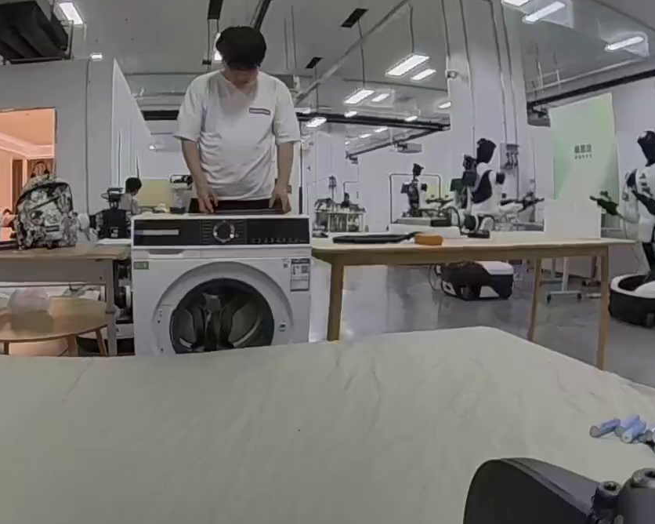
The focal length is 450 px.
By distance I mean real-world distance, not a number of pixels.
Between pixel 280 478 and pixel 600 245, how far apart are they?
201.7 cm

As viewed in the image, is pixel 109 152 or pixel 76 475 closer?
pixel 76 475

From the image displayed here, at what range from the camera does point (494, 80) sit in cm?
636.3

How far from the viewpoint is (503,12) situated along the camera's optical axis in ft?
20.630

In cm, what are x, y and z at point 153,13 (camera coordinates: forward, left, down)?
(758.0, 326.6, -506.0)

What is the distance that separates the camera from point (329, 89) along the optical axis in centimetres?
878.3

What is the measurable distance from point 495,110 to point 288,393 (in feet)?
22.192

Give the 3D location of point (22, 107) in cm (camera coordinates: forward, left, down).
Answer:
(497.7, 420.3, -221.6)

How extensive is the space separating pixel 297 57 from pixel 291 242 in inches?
343.87

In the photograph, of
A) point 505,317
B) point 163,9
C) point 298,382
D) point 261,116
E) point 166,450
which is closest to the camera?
point 166,450

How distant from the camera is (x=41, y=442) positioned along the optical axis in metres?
0.468

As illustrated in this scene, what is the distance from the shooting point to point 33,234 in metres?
1.340

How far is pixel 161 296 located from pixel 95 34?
28.402 ft

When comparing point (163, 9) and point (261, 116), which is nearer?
point (261, 116)

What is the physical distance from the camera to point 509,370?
83.5 centimetres

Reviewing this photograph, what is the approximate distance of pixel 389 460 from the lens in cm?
53.3

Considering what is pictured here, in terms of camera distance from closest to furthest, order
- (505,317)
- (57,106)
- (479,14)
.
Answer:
(505,317) → (57,106) → (479,14)

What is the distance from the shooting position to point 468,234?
2.068 meters

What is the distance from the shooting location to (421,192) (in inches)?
269.43

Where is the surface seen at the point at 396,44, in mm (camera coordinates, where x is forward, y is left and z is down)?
(8244, -1561, -4248)

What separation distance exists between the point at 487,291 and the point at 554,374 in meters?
3.658

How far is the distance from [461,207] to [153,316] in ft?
15.146

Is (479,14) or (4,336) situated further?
(479,14)
